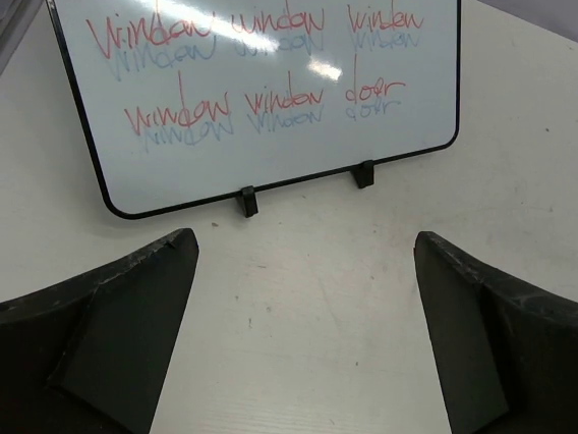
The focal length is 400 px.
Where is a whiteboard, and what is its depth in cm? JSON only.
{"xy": [231, 68], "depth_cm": 37.8}
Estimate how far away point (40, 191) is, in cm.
38.8
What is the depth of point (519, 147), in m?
0.592
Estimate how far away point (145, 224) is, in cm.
40.6
